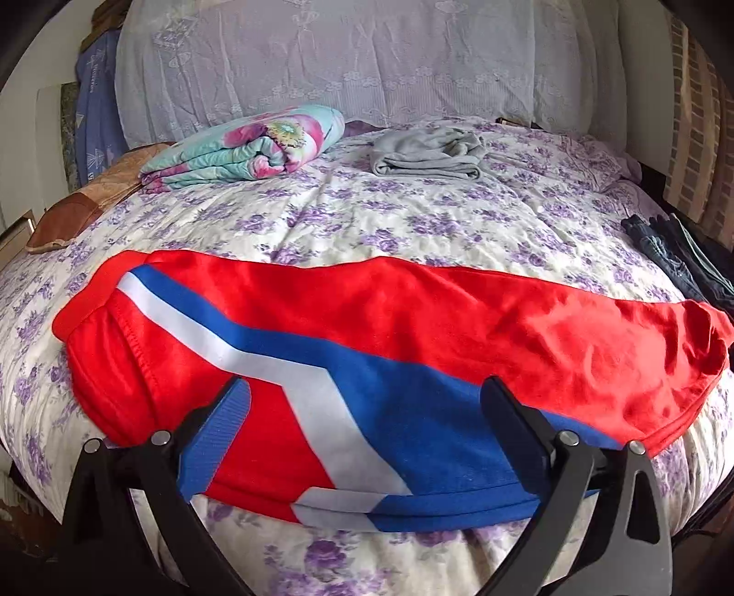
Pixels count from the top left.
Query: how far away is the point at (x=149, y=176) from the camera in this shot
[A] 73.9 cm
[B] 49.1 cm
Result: [B]
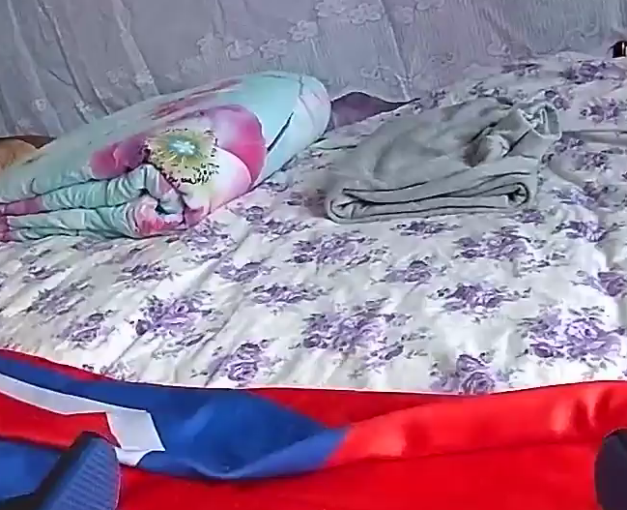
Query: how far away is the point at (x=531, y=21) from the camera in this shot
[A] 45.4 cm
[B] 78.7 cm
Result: [B]
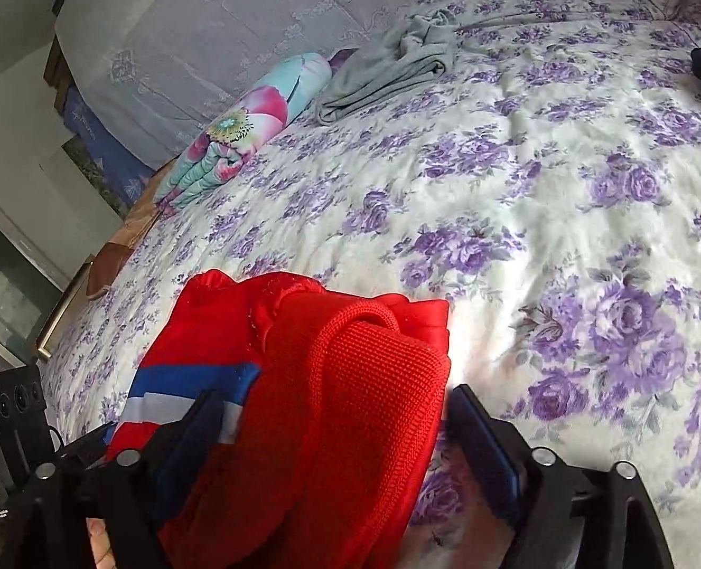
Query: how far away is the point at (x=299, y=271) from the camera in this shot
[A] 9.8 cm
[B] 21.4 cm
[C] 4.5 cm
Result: [B]
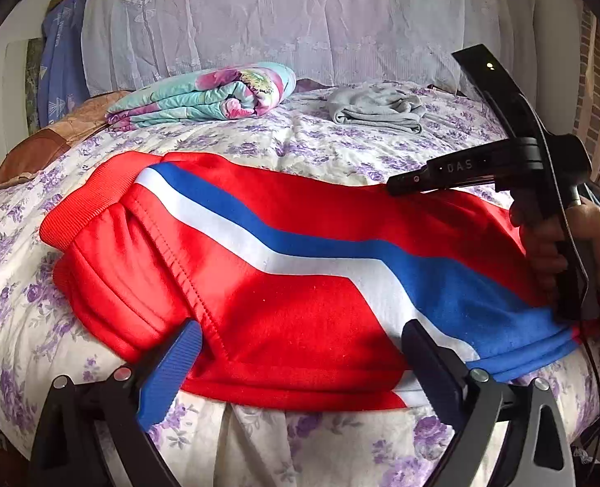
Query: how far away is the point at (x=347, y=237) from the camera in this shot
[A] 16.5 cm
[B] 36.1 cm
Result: [A]
